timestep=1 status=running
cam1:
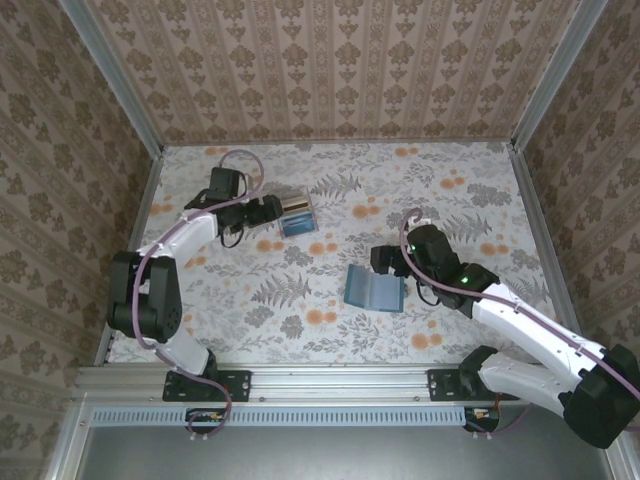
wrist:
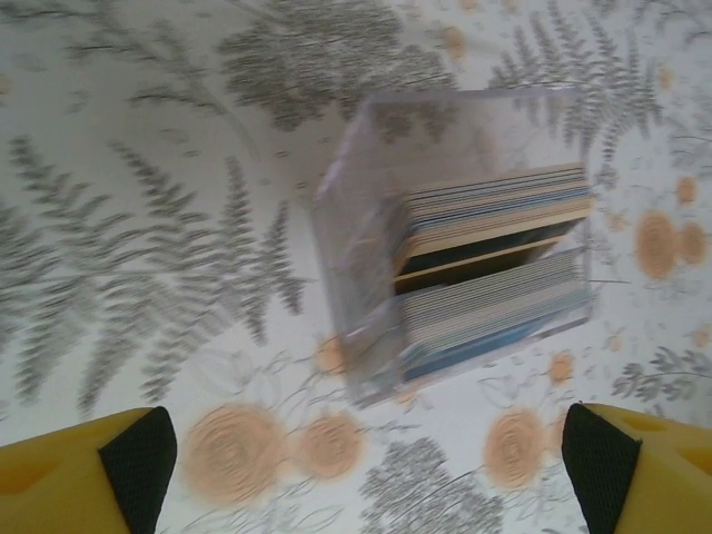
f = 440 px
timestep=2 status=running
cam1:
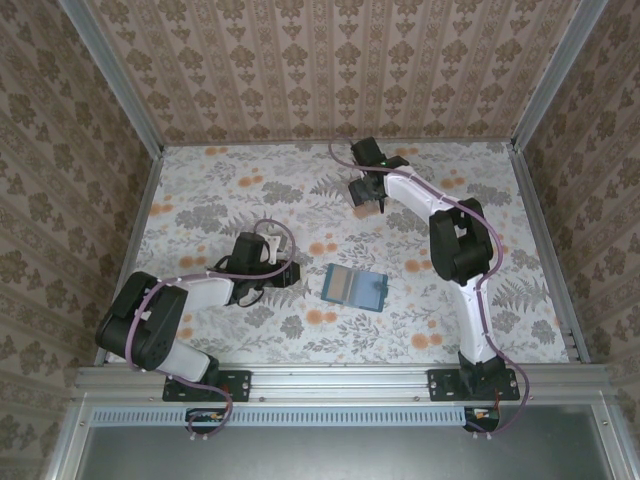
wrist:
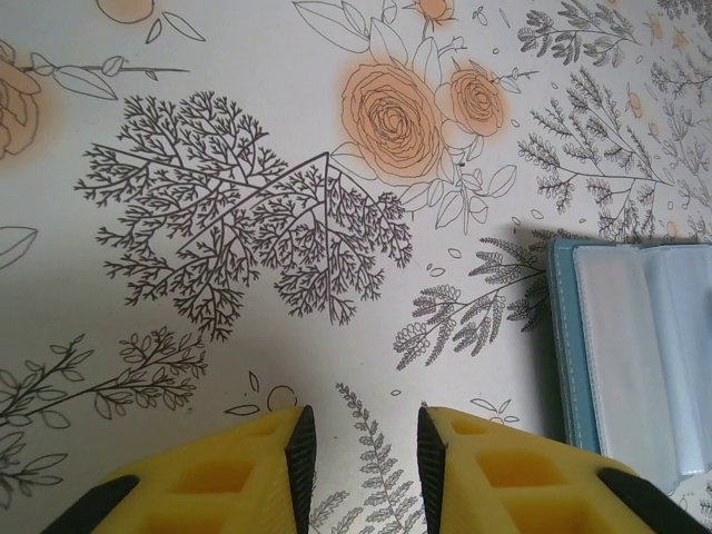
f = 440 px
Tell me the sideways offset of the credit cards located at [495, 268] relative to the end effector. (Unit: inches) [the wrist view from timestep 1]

Right by 2.1 inches.

